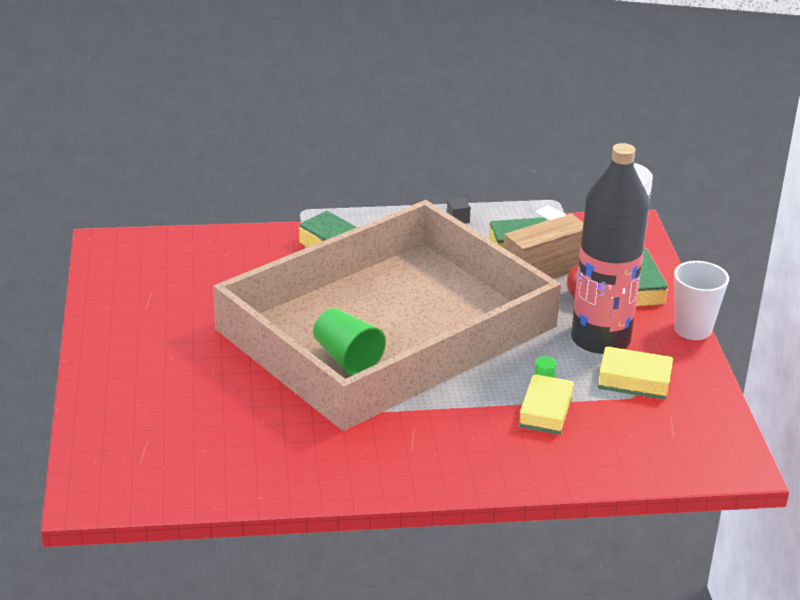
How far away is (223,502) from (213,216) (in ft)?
7.67

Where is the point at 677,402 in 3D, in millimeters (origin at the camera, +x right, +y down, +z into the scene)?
(383, 142, 2200)

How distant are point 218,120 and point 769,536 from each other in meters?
2.47

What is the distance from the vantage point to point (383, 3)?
5.47 meters

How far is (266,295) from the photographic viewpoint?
7.658ft

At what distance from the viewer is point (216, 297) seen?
2.27m

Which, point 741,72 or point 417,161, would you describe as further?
point 741,72

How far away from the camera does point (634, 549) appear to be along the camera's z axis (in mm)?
3240

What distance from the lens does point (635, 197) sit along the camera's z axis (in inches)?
85.07

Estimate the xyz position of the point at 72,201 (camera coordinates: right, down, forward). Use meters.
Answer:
(-0.887, -0.267, 4.315)

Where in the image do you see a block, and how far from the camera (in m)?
(548, 245), 2.405 m

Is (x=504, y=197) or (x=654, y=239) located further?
(x=504, y=197)

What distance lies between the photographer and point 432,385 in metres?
2.21

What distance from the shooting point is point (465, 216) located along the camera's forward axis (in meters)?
2.57

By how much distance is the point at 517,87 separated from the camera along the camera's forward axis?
4.97 meters

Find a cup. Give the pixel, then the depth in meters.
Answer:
(697, 298), 2.274 meters

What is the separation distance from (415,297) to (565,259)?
243mm

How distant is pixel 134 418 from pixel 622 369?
0.67m
